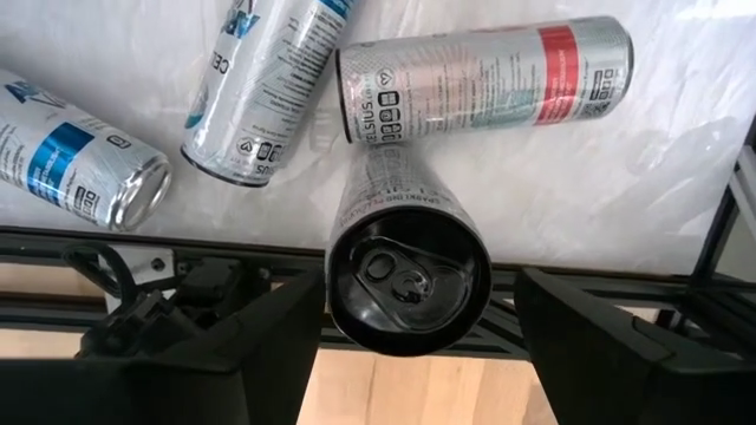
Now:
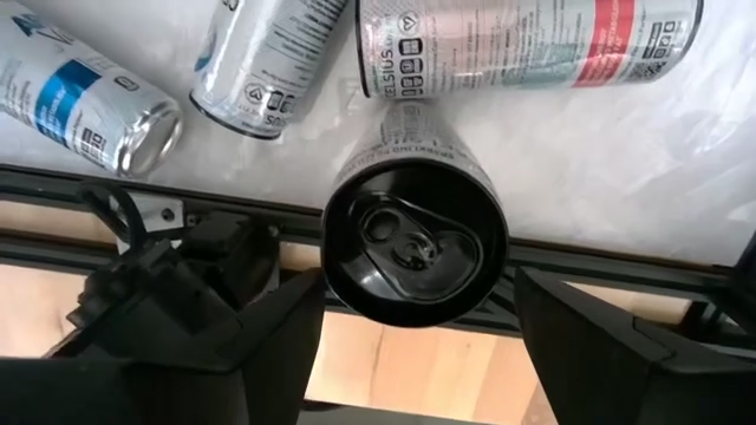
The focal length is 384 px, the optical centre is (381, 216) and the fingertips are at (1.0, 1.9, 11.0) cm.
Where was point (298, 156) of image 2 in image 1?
[284, 199]
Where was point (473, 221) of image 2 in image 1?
[460, 256]
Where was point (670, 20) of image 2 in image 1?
[608, 68]
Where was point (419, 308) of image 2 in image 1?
[416, 338]
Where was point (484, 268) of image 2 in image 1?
[473, 297]
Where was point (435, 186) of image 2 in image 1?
[426, 228]
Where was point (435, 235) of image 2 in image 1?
[427, 271]
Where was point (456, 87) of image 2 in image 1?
[431, 131]
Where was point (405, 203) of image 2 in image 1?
[400, 245]
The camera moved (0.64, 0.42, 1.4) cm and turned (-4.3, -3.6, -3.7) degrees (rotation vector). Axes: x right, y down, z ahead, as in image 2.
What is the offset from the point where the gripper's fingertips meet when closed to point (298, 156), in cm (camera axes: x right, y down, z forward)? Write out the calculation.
Match in image 1: (284, 199)
Lens distortion: small
Corrected for the turn = (284, 199) rotated by (4.3, 3.6, 3.7) degrees = (311, 165)
Parallax in x = 311 − 298 = 13 px
Pixels from centre = 311 − 381 = -70 px
Depth = (focal length × move right − pixels from centre × move ahead) ÷ parallax = (384 × 0.64 − (-70) × 1.4) ÷ 13 = (245.76 − (-98)) ÷ 13 = 343.76 ÷ 13 = 26.4 cm
Right of the camera = (x − centre x) × depth ÷ focal length = (298 − 381) × 26.4 ÷ 384 = -5.7 cm
Down from the camera = (y − centre y) × depth ÷ focal length = (156 − 216) × 26.4 ÷ 384 = -4.1 cm
From the fingertips = (right, down, depth) − fingertips = (-5.7, -4.1, 26.4) − (1.0, 1.9, 11.0) = (-6.7, -6.0, 15.4) cm
Is that point where the fingertips would close? no
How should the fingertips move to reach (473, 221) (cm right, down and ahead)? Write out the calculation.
Match in image 1: (460, 256)
Lens distortion: small
Corrected for the turn = (460, 256) rotated by (4.3, 3.6, 3.7) degrees = (483, 233)
Parallax in y = 233 − 221 = 12 px
Pixels from centre = 233 − 216 = 17 px
Depth = (focal length × move down − pixels from centre × move ahead) ÷ parallax = (384 × 0.42 − 17 × 1.4) ÷ 12 = (161.28 − 23.8) ÷ 12 = 137.48 ÷ 12 = 11.5 cm
Right of the camera = (x − centre x) × depth ÷ focal length = (473 − 381) × 11.5 ÷ 384 = 2.8 cm
Down from the camera = (y − centre y) × depth ÷ focal length = (221 − 216) × 11.5 ÷ 384 = 0.1 cm
From the fingertips = (right, down, depth) − fingertips = (2.8, 0.1, 11.5) − (1.0, 1.9, 11.0) = (1.8, -1.8, 0.5) cm
Is that point where the fingertips would close? maybe
